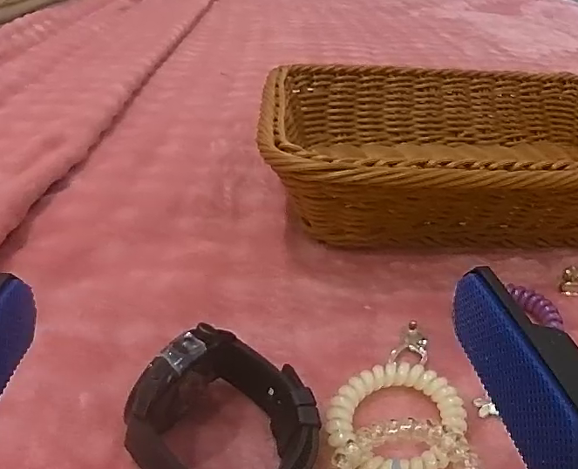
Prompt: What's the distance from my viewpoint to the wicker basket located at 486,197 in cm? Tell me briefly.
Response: The depth is 26.3 centimetres.

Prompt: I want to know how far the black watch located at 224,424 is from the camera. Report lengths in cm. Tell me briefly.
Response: Looks like 19.3 centimetres.

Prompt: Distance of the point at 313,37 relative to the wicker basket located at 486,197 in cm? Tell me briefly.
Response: Somewhere around 54.4 centimetres.

